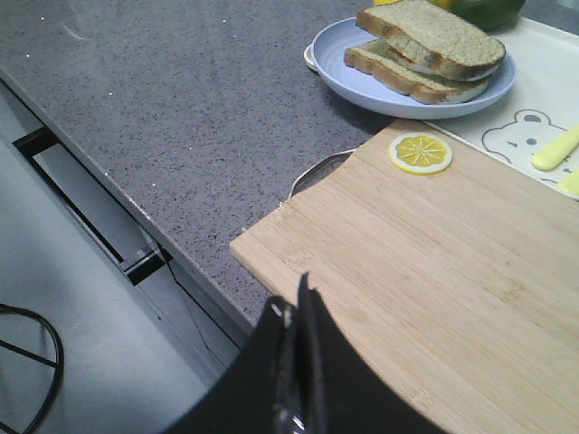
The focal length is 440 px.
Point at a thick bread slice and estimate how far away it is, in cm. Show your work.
Position in the image: (371, 58)
Endpoints: (346, 51), (474, 96)
Span in the image = sqrt((474 - 346)^2 + (96 - 51)^2) = 136 px
True span ≈ 15.1 cm
Depth = focal length * true span / span in the image = 440 * 15.1 / 136 = 48.9 cm
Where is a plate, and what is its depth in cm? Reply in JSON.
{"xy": [373, 99], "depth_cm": 43.5}
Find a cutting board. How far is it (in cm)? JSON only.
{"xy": [445, 271], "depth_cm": 33.9}
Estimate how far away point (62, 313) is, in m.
1.36
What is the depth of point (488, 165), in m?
0.41
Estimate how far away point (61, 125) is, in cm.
52.0
